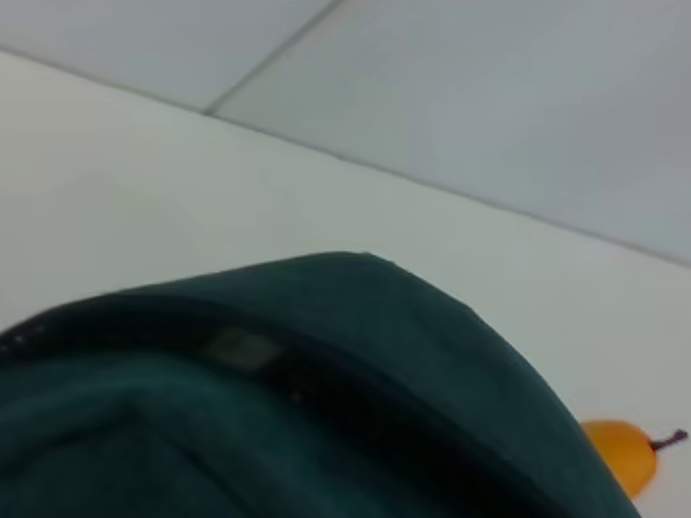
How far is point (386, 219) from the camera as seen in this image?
0.606 meters

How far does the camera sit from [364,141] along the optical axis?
1.948 ft

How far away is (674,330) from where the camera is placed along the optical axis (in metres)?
0.813

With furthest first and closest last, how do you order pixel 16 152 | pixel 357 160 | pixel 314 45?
pixel 357 160 → pixel 314 45 → pixel 16 152

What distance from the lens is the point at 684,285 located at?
2.824ft

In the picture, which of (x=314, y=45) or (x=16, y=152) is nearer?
(x=16, y=152)

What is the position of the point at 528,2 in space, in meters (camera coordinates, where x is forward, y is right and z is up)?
(0.528, 0.079, 0.111)

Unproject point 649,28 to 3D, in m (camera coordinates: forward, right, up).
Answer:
(0.574, 0.141, 0.108)

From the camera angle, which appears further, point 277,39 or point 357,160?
point 357,160

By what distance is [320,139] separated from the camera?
1.903 feet

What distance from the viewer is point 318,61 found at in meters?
0.523

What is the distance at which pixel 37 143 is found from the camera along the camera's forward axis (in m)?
0.444

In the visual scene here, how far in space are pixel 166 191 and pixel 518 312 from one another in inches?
9.88

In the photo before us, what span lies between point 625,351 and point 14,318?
44.8 centimetres

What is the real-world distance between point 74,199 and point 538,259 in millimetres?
345

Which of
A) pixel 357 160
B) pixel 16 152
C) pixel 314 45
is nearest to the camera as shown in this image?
pixel 16 152

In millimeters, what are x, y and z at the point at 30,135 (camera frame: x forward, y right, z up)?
(443, -119, 47)

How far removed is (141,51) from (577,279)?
356mm

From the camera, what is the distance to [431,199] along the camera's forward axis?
65.0 centimetres

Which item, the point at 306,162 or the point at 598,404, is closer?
the point at 306,162

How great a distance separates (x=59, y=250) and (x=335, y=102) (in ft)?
0.582

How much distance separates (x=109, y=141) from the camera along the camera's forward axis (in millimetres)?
476

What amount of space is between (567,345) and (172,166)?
29.0 cm
